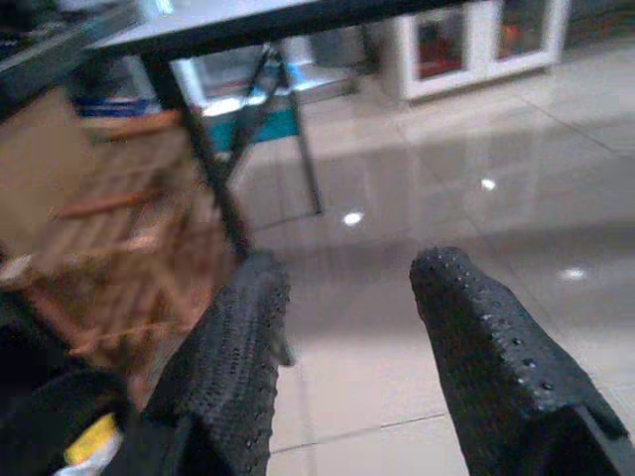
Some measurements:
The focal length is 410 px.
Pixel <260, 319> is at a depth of 3 inches.
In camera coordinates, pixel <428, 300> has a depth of 4 inches.
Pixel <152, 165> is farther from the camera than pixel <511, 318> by 29 inches.
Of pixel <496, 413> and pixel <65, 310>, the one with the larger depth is pixel <65, 310>.
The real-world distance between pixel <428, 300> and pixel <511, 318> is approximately 1 inch.
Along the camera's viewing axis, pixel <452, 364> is 3 inches out.
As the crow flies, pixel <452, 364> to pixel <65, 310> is 29 inches.
